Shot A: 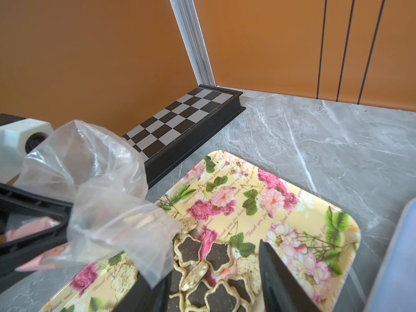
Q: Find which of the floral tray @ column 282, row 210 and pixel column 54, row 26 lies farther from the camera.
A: pixel column 54, row 26
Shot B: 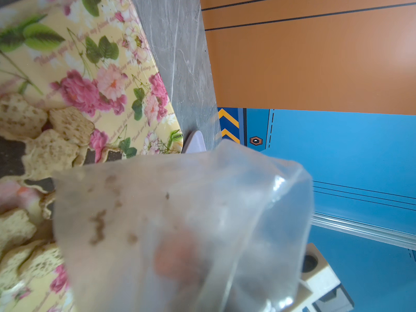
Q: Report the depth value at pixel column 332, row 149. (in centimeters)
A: 53.8 cm
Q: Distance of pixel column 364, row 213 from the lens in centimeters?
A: 72.5 cm
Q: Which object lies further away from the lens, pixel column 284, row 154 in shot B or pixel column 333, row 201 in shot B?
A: pixel column 333, row 201 in shot B
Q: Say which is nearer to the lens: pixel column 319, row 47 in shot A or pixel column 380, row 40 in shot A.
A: pixel column 380, row 40 in shot A
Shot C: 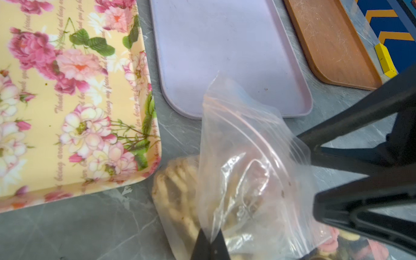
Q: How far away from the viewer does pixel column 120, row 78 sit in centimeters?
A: 19.0 cm
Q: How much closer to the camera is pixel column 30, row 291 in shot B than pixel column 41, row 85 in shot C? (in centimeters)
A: 3.4 cm
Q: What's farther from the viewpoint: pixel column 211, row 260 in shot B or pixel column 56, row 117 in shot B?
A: pixel column 56, row 117 in shot B
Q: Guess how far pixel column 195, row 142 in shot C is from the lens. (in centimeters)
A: 20.3 cm
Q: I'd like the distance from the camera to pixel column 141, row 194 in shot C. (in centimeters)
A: 16.7 cm
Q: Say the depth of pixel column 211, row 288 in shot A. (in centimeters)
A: 15.7 cm
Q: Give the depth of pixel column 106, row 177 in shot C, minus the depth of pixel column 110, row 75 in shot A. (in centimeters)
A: -26.3 cm
